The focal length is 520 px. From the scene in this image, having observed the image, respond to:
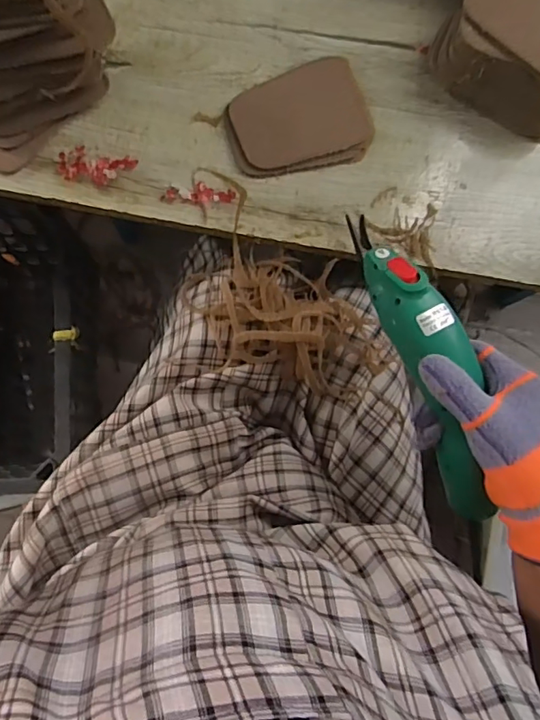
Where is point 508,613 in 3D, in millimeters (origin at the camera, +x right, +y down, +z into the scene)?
(137, 148, 307)

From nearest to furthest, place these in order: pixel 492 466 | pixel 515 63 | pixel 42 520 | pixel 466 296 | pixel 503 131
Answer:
pixel 492 466, pixel 42 520, pixel 515 63, pixel 503 131, pixel 466 296

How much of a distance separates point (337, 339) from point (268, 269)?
9.2 centimetres

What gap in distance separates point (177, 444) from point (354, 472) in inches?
6.47

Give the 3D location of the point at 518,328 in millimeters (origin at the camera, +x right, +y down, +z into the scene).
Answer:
(480, -61, 1049)

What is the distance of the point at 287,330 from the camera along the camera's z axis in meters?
0.455

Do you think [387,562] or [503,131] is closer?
[387,562]

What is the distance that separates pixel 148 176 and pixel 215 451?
0.856 feet

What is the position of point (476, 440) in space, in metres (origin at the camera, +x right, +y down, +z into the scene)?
(0.131, 0.052, 0.342)

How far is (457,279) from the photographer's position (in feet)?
3.430

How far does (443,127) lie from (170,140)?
26.2cm

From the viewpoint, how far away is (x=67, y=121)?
0.479 meters

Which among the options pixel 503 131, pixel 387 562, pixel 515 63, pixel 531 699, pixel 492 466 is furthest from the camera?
pixel 503 131

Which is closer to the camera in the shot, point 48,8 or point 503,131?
point 48,8

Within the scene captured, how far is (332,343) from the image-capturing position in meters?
0.492

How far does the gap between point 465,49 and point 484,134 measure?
0.255 feet

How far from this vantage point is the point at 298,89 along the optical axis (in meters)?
0.487

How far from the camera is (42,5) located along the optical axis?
371 mm

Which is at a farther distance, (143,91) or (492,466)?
(143,91)

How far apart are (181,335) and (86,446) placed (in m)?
0.131

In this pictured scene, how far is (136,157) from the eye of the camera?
48.0 cm

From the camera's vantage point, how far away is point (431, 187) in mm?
501

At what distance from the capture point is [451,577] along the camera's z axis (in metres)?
0.308
